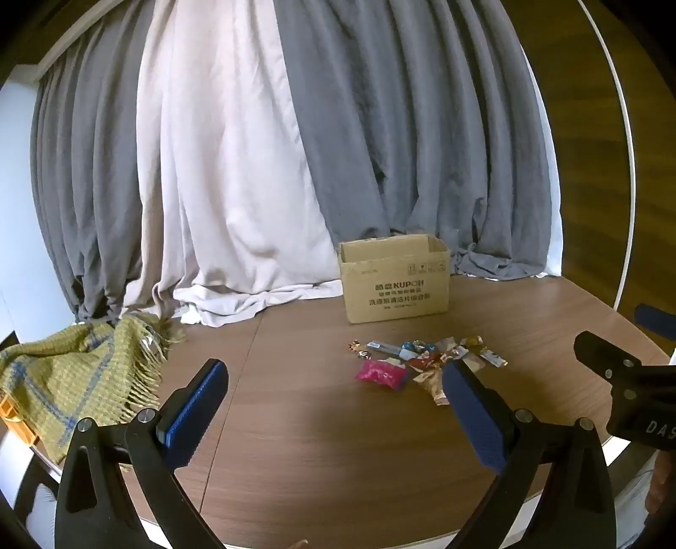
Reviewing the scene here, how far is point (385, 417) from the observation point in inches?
13.25

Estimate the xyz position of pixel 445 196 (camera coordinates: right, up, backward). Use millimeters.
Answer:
(300, 243, -635)

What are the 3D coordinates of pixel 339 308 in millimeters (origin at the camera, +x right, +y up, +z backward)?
(10, -58, -654)

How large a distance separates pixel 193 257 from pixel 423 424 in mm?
629

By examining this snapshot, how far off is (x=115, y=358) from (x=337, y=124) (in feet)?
2.445

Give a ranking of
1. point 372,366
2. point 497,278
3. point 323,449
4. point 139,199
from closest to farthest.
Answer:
point 323,449 < point 372,366 < point 139,199 < point 497,278

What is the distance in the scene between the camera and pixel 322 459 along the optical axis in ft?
0.939

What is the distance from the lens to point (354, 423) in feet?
1.099

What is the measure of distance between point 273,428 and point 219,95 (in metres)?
0.721

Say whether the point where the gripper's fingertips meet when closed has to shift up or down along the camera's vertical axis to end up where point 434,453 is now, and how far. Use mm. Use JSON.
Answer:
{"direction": "down", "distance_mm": 179}

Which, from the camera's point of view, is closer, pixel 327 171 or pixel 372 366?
pixel 372 366

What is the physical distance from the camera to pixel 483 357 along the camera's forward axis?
397mm

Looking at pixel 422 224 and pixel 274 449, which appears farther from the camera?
pixel 422 224

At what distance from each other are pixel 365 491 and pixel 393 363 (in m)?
0.230

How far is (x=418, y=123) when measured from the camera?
489 mm

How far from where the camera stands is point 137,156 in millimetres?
462

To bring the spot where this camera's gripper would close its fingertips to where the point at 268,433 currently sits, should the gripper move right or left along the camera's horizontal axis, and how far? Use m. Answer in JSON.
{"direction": "left", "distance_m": 0.097}

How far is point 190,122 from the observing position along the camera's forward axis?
436 millimetres

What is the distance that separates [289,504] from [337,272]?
0.583 meters

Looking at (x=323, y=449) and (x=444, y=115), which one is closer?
(x=323, y=449)

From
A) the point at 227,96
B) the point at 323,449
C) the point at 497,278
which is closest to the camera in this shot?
the point at 323,449

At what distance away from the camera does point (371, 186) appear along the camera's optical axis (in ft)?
1.915

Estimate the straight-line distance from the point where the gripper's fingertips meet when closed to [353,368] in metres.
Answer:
0.335

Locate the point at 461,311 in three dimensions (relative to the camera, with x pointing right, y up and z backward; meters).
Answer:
(0.293, -0.058, -0.552)

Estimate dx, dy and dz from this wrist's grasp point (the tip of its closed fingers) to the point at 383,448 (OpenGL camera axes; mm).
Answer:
(64, -178, -159)

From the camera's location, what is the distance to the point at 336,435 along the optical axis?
1.052ft

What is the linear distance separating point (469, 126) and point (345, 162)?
33.2cm
